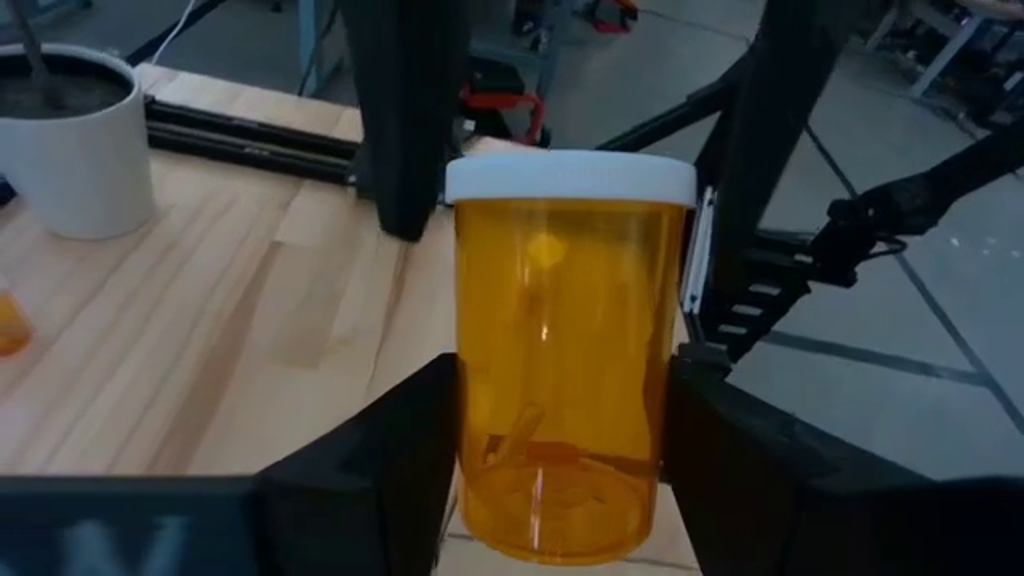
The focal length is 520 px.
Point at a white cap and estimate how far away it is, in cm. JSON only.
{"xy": [584, 175], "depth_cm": 8.1}
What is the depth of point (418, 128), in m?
0.108
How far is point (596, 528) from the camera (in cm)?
9.3
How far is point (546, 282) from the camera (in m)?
0.086
